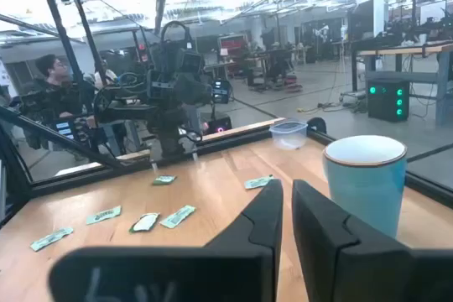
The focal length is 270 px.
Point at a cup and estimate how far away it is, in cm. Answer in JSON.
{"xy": [364, 158], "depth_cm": 30.6}
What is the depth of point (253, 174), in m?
0.594
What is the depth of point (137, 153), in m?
0.860
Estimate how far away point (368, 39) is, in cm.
341.5
